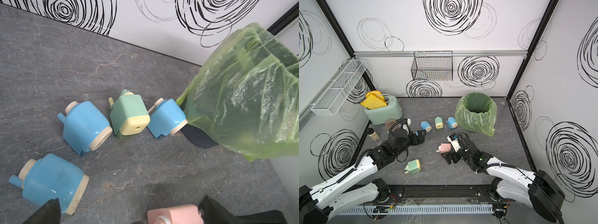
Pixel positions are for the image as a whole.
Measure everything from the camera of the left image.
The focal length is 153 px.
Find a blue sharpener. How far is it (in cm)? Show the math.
Location: (52, 181)
Opposite edges: (28, 171), (81, 197)
Size in pixels = sqrt((81 - 28)**2 + (197 - 171)**2) = 59 px
True size ~ 7.0 cm
Distance = focal length * true size / size in pixels = 153 * 7.0 / 59 = 18.2 cm
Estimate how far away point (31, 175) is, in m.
0.18
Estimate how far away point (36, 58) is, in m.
0.35
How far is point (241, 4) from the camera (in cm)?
53.0
